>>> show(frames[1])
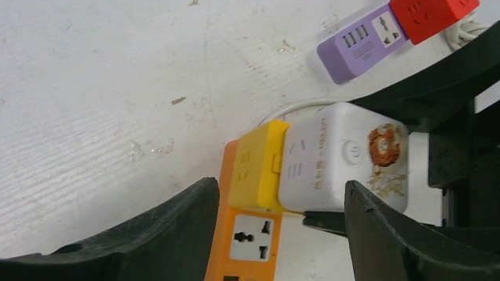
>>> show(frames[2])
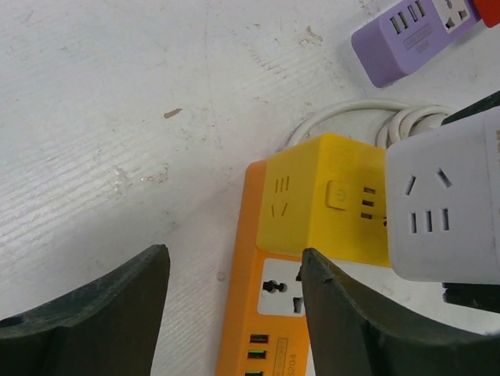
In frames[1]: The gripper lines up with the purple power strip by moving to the right.
